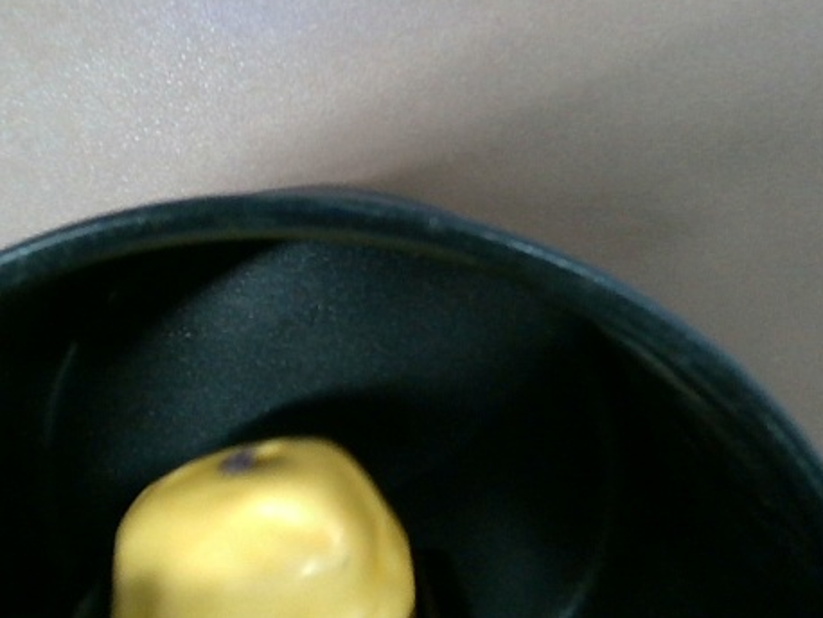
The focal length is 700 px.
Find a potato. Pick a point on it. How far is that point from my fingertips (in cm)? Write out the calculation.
Where the fingertips would meet: pixel (273, 581), depth ≈ 16.4 cm
Potato: pixel (261, 604), depth ≈ 12.3 cm
Ahead = object depth - fingertip depth = 12.3 - 16.4 = -4.1 cm
Right of the fingertips ≈ 0.1 cm
Down from the fingertips ≈ -1.1 cm
Distance = sqrt(ahead^2 + right^2 + down^2) = sqrt((-4.1)^2 + 0.1^2 + (-1.1)^2) = 4.2 cm
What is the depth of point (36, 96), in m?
0.161
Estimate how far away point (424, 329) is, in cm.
16.9
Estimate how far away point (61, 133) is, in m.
0.163
